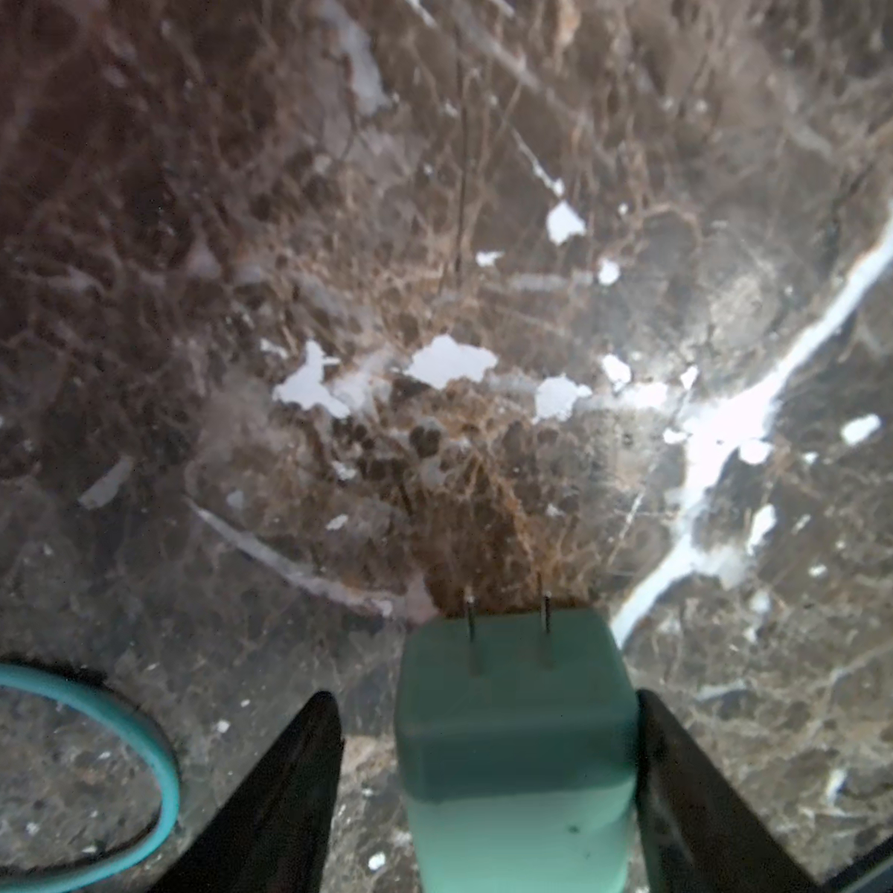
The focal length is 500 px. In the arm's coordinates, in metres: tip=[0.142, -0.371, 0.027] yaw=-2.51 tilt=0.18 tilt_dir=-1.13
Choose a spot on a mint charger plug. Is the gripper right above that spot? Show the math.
Mint charger plug: pixel (513, 756)
Spot straight below the gripper: (479, 716)
Offset right in the image ~ 0.006 m
Offset up in the image ~ 0.004 m
Image right, in the arm's axes = (cos(yaw), sin(yaw)) = (cos(-2.51), sin(-2.51)) = (-0.807, -0.590)
Image up, in the arm's axes = (-sin(yaw), cos(yaw)) = (0.590, -0.807)
Move = offset right * image right + offset up * image up = 0.006 * (-0.807, -0.590) + 0.004 * (0.590, -0.807) = (-0.002, -0.007) m
Goal = tip + move = (0.142, -0.371) + (-0.002, -0.007) = (0.140, -0.378) m
Distance to move = sqrt((-0.002)**2 + (-0.007)**2) = 0.007 m
Lined up (within 0.02 m)? 0.007 < 0.02, so yes
